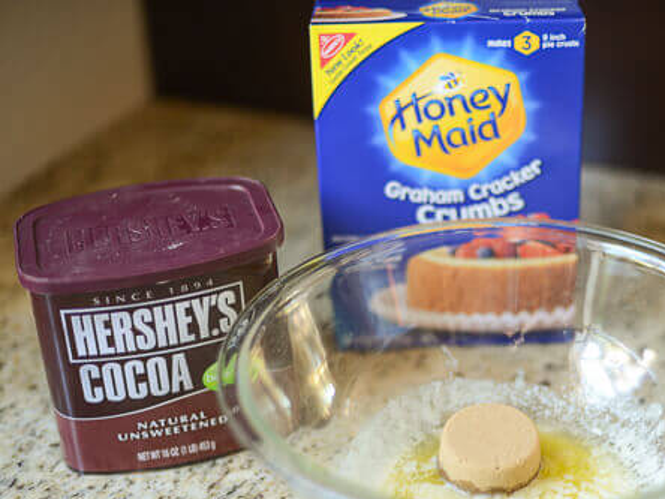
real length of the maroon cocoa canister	0.140 m
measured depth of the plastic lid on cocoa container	0.661 m
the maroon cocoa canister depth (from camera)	0.641 m
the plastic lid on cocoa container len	0.125 m
